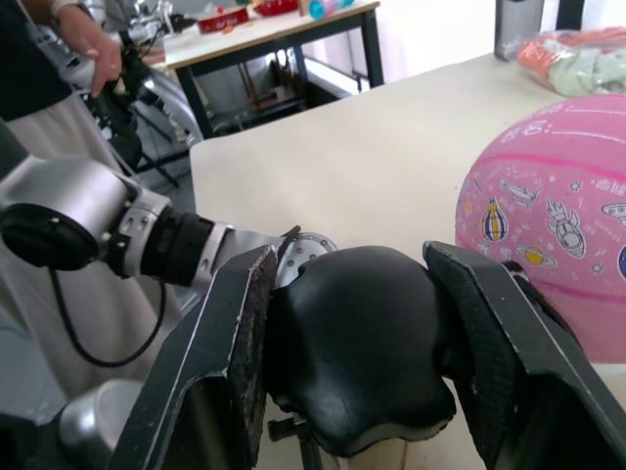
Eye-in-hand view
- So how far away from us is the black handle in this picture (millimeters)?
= 71
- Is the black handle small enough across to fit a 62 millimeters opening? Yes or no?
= Yes.
